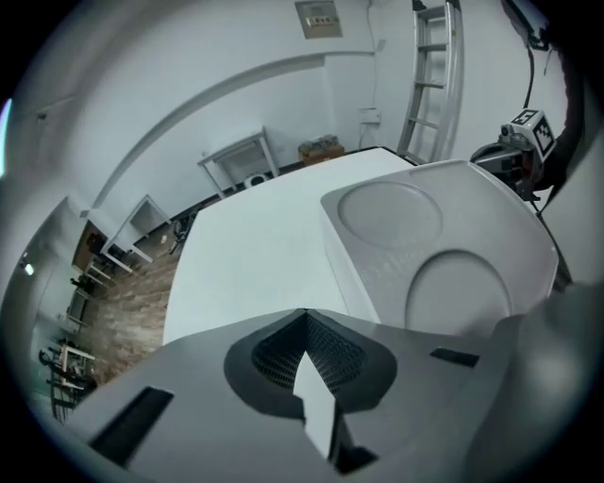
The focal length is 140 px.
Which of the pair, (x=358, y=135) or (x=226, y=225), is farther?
(x=358, y=135)

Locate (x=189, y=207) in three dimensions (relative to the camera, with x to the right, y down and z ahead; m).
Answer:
(-2.048, -0.560, 2.106)

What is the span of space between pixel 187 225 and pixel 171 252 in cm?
44.3

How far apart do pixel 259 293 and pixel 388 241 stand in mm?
177

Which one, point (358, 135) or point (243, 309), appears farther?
point (358, 135)

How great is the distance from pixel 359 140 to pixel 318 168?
2.129 metres

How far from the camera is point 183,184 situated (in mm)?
1796

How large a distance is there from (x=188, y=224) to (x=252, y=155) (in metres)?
1.348

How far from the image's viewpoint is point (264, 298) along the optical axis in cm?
18.7

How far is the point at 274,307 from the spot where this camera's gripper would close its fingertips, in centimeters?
9.1

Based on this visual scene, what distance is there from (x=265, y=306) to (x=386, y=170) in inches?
14.53

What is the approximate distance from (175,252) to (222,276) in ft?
7.192

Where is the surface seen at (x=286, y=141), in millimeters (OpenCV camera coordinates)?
(-256, -1371, 1773)

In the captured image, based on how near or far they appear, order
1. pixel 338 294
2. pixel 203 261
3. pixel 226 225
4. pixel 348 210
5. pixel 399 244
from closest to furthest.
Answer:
1. pixel 399 244
2. pixel 348 210
3. pixel 338 294
4. pixel 203 261
5. pixel 226 225

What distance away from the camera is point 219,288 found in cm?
21.2

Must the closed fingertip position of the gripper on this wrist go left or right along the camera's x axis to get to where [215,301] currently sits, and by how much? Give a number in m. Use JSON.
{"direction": "left", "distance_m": 0.151}

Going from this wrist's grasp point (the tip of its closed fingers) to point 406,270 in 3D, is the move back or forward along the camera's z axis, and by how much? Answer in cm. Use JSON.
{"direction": "back", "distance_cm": 2.6}

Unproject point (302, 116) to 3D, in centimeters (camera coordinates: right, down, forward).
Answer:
(-3.0, -162.0, 155.6)

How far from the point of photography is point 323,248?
214mm

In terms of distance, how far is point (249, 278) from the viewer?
211 millimetres

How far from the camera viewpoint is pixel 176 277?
25.1cm

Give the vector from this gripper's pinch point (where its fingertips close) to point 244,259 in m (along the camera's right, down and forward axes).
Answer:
(-0.111, -0.016, 0.125)

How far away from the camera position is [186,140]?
1365 millimetres

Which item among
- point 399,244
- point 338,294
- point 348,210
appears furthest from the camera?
point 338,294

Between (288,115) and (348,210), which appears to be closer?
(348,210)

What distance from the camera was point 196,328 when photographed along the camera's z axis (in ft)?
0.567

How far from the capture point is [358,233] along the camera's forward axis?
11.4cm
